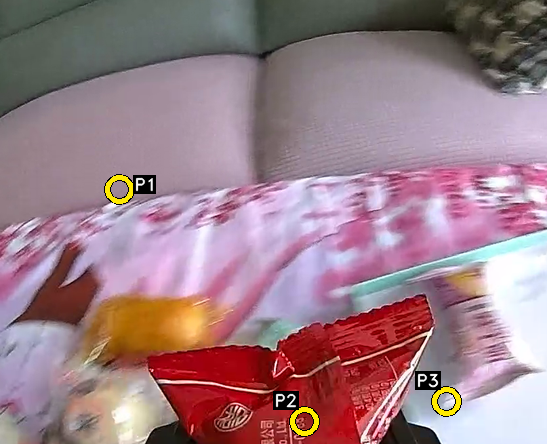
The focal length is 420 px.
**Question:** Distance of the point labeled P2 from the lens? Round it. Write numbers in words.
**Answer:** Eight centimetres

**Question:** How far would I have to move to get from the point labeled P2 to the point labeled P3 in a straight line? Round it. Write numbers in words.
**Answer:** Twenty centimetres

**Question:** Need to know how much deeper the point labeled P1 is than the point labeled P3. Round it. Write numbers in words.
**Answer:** Twenty-seven centimetres

